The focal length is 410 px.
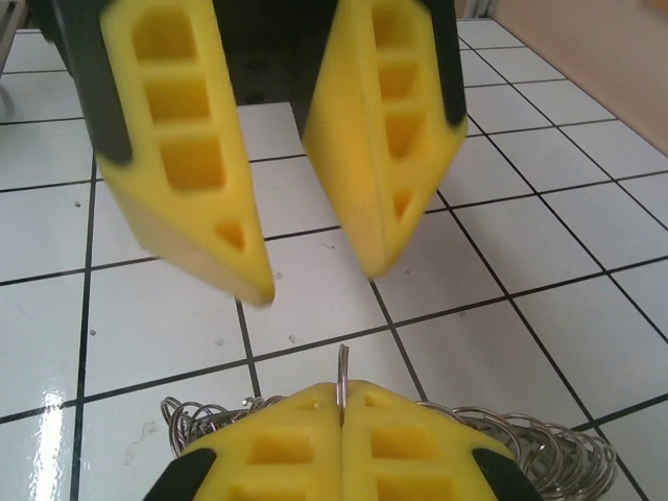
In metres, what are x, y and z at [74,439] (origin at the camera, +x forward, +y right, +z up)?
(0.225, -0.143, -0.102)

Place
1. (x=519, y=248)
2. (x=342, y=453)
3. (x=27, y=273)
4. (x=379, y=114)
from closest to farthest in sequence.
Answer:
(x=342, y=453), (x=379, y=114), (x=27, y=273), (x=519, y=248)

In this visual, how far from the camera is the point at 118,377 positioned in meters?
0.250

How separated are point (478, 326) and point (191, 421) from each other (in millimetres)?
202

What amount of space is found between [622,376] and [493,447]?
0.288 meters

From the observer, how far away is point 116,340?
0.265 meters

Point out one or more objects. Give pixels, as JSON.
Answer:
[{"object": "keyring", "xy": [341, 367]}]

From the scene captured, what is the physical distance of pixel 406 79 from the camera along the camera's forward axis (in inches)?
3.63

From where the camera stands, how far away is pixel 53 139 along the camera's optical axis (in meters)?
0.384

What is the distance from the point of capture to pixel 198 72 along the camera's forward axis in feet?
0.245

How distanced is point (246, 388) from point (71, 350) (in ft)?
0.375

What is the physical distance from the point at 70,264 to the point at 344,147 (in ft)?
0.914

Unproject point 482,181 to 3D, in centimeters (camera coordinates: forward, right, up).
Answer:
(40.8, 14.8, 7.3)

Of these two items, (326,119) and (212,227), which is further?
(326,119)

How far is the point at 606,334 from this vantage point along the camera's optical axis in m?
0.306

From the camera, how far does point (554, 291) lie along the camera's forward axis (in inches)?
12.87

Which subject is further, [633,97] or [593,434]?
[633,97]

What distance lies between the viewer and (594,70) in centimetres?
57.6
